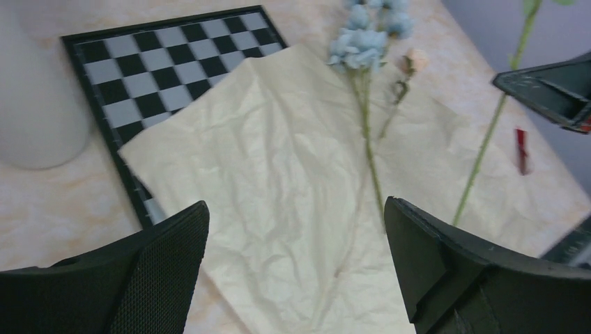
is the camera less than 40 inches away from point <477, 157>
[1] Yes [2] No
[1]
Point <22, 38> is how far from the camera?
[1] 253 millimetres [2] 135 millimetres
[1]
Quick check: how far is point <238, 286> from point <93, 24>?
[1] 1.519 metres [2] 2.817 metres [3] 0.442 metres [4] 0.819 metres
[3]
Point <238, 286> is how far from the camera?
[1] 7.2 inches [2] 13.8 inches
[2]
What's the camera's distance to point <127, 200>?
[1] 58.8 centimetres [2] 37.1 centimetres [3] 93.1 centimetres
[2]
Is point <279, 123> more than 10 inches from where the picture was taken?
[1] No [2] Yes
[2]
